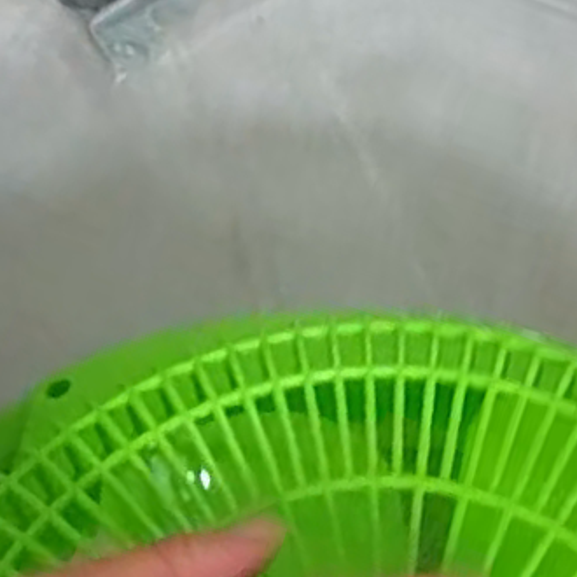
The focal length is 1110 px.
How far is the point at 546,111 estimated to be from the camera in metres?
0.48

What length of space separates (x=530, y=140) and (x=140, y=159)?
169 mm

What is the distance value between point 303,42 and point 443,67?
63 mm

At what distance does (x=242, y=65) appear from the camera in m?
0.50

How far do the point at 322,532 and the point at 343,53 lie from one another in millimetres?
268

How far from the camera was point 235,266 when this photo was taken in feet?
1.56

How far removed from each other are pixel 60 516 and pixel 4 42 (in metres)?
0.29

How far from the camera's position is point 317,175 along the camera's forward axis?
1.593 ft

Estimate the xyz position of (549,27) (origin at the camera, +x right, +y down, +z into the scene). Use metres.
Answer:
(0.117, -0.117, 0.493)

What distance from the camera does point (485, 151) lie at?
0.48 meters

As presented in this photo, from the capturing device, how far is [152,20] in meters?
0.50

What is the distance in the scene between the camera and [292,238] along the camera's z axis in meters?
0.48

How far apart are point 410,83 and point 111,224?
144 mm

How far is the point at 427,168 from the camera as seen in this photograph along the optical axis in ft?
1.58

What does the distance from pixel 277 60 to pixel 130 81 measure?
0.07 m

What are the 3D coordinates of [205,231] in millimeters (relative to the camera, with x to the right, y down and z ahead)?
(-35, -24, 481)

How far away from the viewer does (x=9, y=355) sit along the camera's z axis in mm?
460

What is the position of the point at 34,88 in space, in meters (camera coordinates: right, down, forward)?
(-0.111, -0.088, 0.501)
